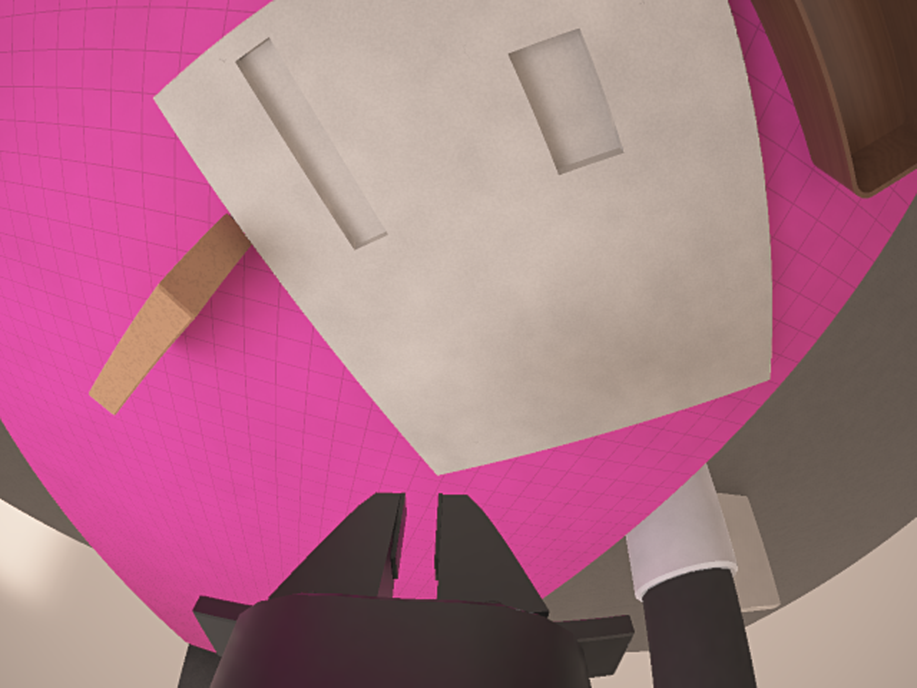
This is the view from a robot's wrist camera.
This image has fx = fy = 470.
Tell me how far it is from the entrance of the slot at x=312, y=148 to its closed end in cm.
About 0.4 cm.
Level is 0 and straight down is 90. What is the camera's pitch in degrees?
About 50 deg.
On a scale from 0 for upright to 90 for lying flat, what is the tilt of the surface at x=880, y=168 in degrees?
About 0 deg.
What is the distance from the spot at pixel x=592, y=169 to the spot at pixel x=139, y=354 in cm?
About 15.4 cm.
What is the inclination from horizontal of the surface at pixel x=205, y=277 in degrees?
About 90 deg.
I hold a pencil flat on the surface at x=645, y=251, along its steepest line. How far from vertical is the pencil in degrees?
About 90 deg.
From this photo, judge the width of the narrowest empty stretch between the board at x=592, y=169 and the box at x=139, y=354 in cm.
About 0.7 cm.
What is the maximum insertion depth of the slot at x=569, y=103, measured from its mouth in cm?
About 0.5 cm.
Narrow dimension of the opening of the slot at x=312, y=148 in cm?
About 1.3 cm.
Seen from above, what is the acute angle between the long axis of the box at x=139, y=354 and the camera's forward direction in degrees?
About 49 deg.
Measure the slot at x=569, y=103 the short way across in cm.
About 2.0 cm.
